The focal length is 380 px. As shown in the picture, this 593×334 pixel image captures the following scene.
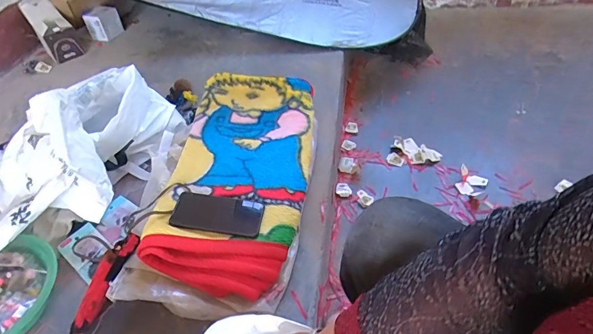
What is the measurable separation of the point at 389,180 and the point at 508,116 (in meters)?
0.566

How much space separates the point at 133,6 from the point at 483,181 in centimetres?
155.8

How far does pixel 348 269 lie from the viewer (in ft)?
1.581

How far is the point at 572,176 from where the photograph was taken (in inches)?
43.62

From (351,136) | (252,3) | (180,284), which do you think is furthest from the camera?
(252,3)

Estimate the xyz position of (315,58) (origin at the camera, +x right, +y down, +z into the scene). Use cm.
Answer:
(6.8, -38.1, 133.8)

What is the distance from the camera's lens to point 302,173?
0.818 meters

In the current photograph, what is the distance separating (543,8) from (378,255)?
2053mm

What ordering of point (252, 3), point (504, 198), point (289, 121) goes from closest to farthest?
1. point (289, 121)
2. point (504, 198)
3. point (252, 3)

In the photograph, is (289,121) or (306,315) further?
(289,121)

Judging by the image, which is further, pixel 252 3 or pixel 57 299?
pixel 252 3

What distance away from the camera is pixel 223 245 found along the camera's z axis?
667 millimetres

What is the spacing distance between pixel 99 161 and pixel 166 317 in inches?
14.52

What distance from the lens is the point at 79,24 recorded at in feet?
5.041

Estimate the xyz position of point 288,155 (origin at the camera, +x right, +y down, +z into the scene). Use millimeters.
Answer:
(-18, -25, 835)

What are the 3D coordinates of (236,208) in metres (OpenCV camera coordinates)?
(-0.115, 0.079, 0.726)

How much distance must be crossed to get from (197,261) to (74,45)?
121.5 centimetres

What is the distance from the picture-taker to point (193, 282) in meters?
0.645

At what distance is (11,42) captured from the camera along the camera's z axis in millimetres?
1446

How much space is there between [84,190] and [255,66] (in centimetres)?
81.1

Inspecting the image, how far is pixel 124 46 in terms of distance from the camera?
1503 mm

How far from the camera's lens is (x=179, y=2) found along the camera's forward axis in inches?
56.26

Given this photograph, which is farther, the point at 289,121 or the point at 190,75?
the point at 190,75
